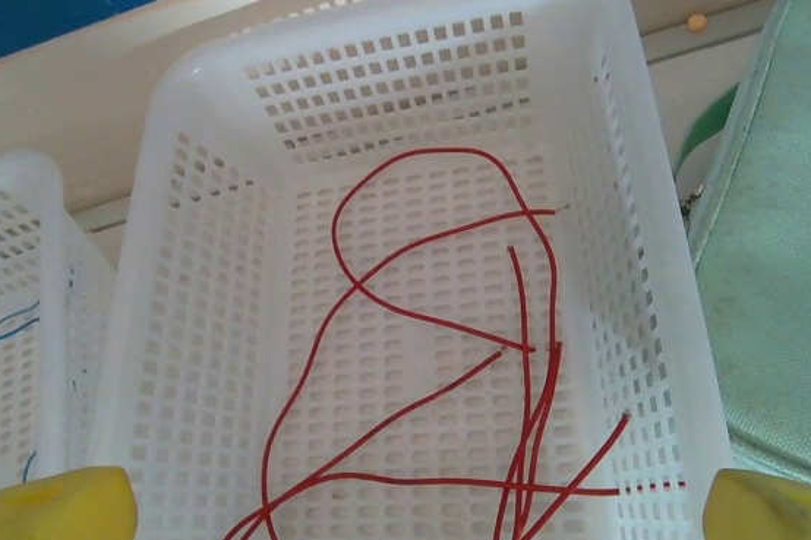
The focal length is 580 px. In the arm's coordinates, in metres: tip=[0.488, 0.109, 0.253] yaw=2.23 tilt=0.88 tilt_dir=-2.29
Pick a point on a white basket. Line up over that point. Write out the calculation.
White basket: pixel (520, 66)
Where the gripper would land: (515, 518)
Offset right in the image ≈ 0.022 m
Offset up in the image ≈ 0.244 m
Image right, in the arm's axes = (cos(yaw), sin(yaw)) = (cos(2.23), sin(2.23)) = (-0.612, 0.790)
Image up, in the arm's axes = (-sin(yaw), cos(yaw)) = (-0.790, -0.612)
Move = offset right × image right + offset up × image up = 0.022 × (-0.612, 0.790) + 0.244 × (-0.790, -0.612) = (-0.206, -0.132) m
New position = tip + move = (0.488, 0.109) + (-0.206, -0.132) = (0.282, -0.023) m
Distance to move = √((-0.206)² + (-0.132)²) = 0.245 m
Already lined up (within 0.02 m)? 0.245 ≥ 0.02, so no
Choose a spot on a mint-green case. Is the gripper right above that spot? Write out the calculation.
Mint-green case: pixel (786, 227)
Where the gripper would land: (515, 518)
Offset right in the image ≈ 0.125 m
Offset up in the image ≈ 0.112 m
Image right, in the arm's axes = (cos(yaw), sin(yaw)) = (cos(2.23), sin(2.23)) = (-0.612, 0.790)
Image up, in the arm's axes = (-sin(yaw), cos(yaw)) = (-0.790, -0.612)
Move = offset right × image right + offset up × image up = 0.125 × (-0.612, 0.790) + 0.112 × (-0.790, -0.612) = (-0.165, 0.030) m
New position = tip + move = (0.488, 0.109) + (-0.165, 0.030) = (0.323, 0.139) m
Distance to move = √((-0.165)² + 0.030²) = 0.168 m
Lined up (within 0.02 m)? 0.168 ≥ 0.02, so no
